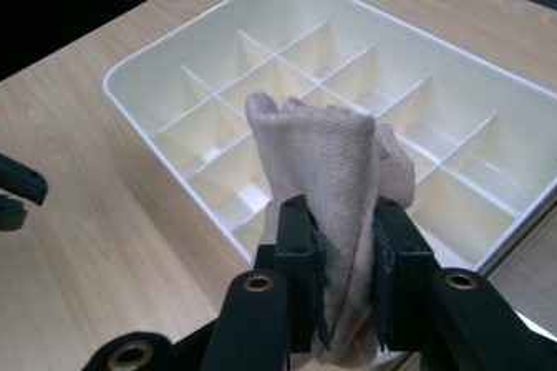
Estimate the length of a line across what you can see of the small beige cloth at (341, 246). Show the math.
True size ≈ 7.0 cm
Edge pixels: (326, 108), (355, 367)
Size in pixels = √((355 − 326)² + (367 − 108)²) = 261 px
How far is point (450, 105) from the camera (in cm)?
28.0
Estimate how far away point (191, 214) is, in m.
0.296
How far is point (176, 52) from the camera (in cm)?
30.6
